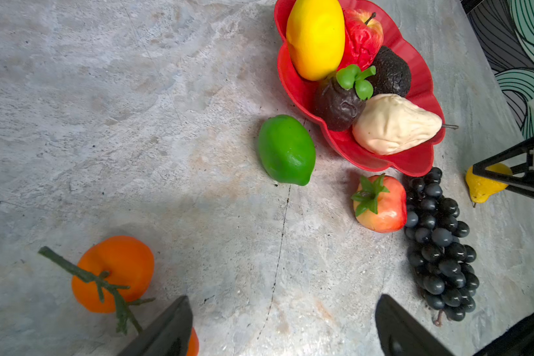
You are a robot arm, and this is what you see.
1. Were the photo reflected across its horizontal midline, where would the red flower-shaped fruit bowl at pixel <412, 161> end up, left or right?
right
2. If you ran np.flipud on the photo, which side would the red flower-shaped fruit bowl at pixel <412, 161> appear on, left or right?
right
